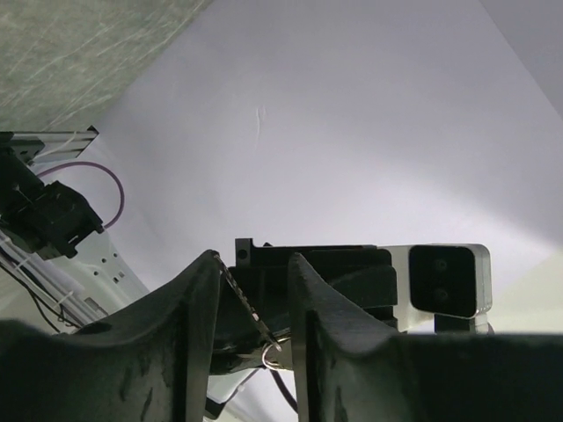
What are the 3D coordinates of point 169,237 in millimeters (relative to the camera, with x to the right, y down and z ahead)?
(-234, 56, 782)

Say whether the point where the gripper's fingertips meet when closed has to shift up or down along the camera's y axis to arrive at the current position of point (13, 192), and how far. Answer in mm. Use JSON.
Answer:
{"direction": "up", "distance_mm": 41}

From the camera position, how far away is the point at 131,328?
0.240ft

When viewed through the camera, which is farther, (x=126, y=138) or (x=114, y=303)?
(x=126, y=138)

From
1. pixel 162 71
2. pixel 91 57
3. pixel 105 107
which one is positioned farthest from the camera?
pixel 162 71

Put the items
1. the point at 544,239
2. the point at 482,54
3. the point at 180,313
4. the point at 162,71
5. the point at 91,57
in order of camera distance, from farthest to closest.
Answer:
the point at 544,239, the point at 482,54, the point at 162,71, the point at 91,57, the point at 180,313

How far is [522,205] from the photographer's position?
838 mm

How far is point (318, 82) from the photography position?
0.745 m

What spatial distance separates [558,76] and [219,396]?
0.838m

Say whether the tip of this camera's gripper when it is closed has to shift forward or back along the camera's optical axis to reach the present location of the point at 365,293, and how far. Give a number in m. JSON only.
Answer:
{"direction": "forward", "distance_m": 0.063}

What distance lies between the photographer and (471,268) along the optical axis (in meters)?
0.224

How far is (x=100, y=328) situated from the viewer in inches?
2.86

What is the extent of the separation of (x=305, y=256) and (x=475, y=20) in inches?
29.42

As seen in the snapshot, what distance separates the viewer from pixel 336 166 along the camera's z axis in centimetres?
78.3

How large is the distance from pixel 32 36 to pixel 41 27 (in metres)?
0.012

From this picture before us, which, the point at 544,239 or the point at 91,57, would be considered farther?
the point at 544,239

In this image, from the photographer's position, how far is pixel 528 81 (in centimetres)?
78.3

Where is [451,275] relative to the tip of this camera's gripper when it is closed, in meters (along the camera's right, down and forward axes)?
(0.114, 0.021, 0.083)

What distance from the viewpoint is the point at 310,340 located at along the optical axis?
66mm

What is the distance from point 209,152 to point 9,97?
390mm

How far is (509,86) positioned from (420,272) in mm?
717

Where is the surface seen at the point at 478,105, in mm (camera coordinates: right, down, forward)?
(402, -216, 784)

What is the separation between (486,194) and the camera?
0.826 metres

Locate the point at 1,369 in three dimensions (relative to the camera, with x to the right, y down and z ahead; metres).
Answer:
(-0.024, 0.013, 0.031)

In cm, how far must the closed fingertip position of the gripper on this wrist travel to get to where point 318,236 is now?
66.9

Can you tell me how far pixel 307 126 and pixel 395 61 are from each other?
0.697ft

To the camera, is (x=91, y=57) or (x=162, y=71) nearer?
(x=91, y=57)
